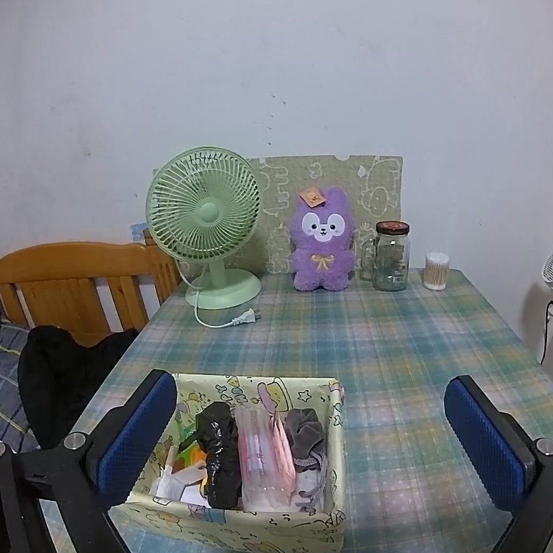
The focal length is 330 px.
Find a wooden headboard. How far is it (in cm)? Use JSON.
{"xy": [68, 284], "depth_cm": 80.3}
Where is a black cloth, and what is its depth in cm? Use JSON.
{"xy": [217, 455], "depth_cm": 24.2}
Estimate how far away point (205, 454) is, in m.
0.27
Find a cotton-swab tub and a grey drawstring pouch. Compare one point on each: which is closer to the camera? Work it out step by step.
Cotton-swab tub: at (437, 272), depth ≈ 67.7 cm
Grey drawstring pouch: at (305, 431), depth ≈ 26.9 cm
Depths: 26.9 < 67.7
Closer: grey drawstring pouch
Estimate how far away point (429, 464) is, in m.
0.30
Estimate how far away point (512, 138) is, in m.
0.66
